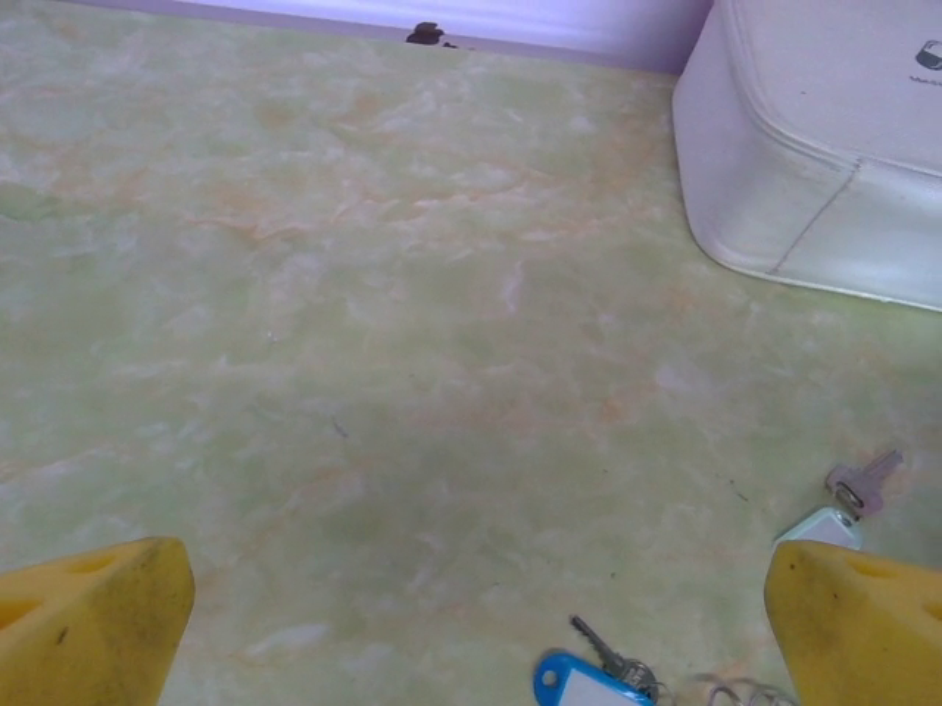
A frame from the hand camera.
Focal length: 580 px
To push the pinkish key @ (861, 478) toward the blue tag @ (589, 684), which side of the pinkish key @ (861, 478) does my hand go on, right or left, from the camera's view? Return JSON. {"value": "right"}
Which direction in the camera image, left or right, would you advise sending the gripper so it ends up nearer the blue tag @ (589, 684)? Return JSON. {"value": "right"}
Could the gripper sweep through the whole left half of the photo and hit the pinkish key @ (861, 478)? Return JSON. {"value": "no"}
